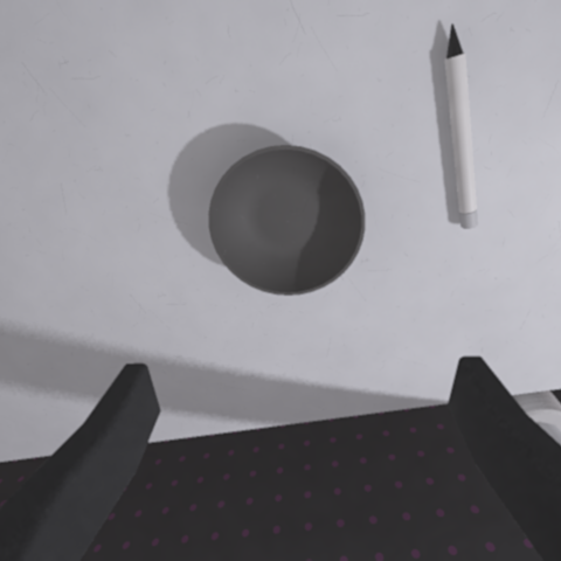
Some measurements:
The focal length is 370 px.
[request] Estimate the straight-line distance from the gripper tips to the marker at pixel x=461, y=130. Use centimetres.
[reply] 24.4 centimetres.
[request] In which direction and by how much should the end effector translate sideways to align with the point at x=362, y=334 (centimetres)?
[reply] 6.5 centimetres right.
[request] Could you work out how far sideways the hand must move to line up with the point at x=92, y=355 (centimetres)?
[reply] 21.6 centimetres left.
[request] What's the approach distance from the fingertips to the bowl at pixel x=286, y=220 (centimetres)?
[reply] 21.6 centimetres.
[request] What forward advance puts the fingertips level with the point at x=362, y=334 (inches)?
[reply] 8.5 inches.
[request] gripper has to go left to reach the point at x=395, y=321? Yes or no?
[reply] No.
